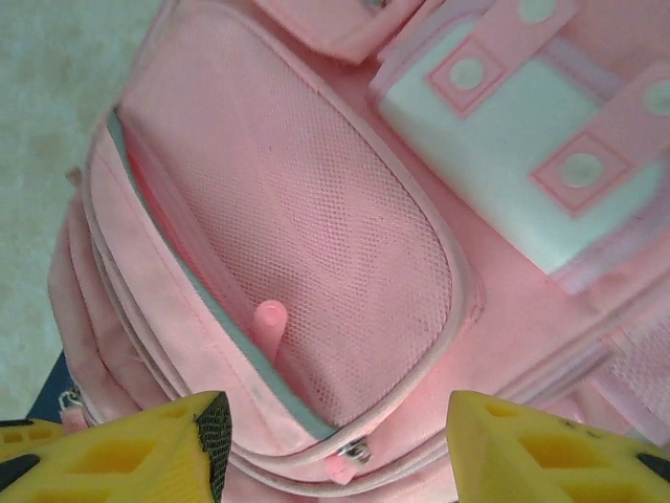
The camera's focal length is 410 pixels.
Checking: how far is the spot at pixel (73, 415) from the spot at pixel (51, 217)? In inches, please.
I get 11.3 in.
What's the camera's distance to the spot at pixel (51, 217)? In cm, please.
It's about 44.0 cm away.
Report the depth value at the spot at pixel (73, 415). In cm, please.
Its depth is about 24.0 cm.
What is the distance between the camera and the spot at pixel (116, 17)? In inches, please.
Its depth is about 16.1 in.
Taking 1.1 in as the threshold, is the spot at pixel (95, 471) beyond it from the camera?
Yes.
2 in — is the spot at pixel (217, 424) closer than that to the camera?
No.
